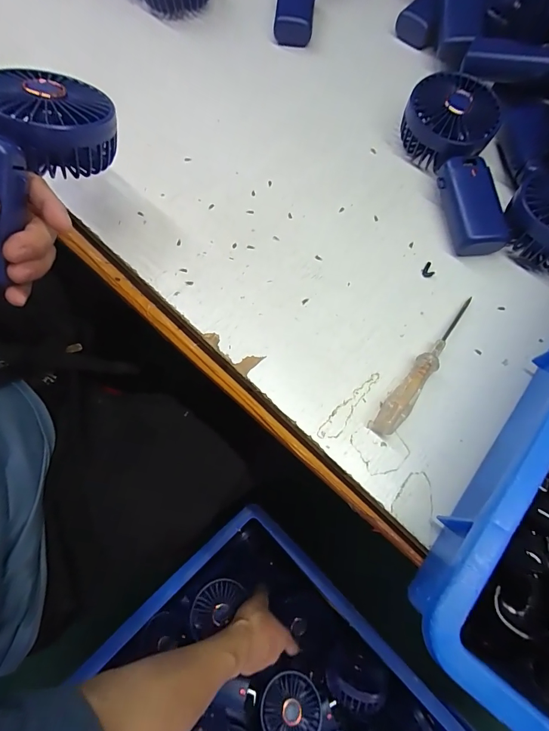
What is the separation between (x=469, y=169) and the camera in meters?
0.329

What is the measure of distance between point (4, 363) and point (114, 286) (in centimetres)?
17.4

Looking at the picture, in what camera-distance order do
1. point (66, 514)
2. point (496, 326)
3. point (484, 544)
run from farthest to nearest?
point (66, 514) > point (496, 326) > point (484, 544)

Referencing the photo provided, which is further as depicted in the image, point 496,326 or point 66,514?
point 66,514

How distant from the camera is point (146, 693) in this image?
1.015 feet

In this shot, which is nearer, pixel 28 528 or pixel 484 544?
pixel 484 544

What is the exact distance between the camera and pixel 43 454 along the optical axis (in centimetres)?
36.9

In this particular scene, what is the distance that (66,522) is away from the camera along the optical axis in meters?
0.359

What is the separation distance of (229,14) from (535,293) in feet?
1.637

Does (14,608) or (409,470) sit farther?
(14,608)

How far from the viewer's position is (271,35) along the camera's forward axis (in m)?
0.434

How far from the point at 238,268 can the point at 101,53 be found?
1.363ft

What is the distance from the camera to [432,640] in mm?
166

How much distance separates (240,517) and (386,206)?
0.486 metres

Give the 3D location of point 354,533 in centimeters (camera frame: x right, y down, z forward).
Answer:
(12.6, 26.4, 57.3)

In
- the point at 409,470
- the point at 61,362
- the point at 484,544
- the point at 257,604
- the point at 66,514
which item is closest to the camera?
the point at 484,544

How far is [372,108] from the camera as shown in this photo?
397 mm

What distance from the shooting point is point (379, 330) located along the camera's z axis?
0.997ft

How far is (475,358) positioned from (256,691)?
0.618 meters

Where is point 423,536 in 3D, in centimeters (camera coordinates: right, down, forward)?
(10.3, 11.8, 25.1)

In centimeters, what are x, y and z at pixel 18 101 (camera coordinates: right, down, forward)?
(-16.9, -17.5, 24.1)

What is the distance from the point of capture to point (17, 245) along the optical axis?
240 millimetres

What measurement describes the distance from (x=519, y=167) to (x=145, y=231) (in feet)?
1.180
